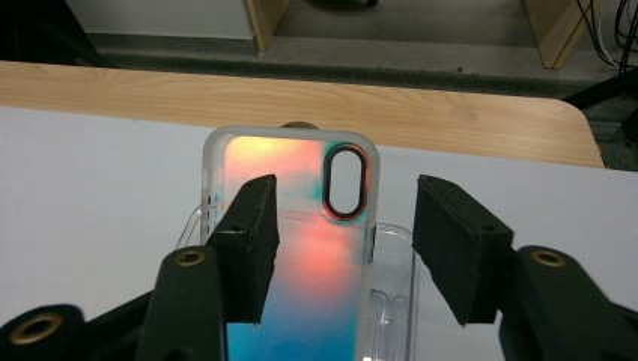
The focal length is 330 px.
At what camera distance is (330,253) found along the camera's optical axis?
117 mm

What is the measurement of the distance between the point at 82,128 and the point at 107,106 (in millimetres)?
62

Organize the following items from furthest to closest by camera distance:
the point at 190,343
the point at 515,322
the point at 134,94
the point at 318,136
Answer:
the point at 134,94
the point at 318,136
the point at 515,322
the point at 190,343

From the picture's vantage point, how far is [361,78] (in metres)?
1.30

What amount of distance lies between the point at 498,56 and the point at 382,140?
1308 millimetres

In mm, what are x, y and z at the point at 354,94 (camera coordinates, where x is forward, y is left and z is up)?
(326, -36, 86)

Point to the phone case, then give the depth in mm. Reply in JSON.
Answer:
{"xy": [301, 254], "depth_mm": 119}

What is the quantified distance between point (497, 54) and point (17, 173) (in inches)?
59.85

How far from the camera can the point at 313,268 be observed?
0.12 meters

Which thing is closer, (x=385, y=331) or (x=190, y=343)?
(x=190, y=343)

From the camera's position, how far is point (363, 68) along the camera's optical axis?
133.3 centimetres

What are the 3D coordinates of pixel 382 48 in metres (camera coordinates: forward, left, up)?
(1.403, -0.278, 0.565)

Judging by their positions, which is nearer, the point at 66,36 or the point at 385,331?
the point at 385,331

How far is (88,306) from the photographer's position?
0.655 ft

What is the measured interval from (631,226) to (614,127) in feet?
4.07

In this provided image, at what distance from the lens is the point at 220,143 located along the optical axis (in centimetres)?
12.6

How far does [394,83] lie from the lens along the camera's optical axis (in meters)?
1.27

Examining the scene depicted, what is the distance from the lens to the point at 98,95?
0.36 m
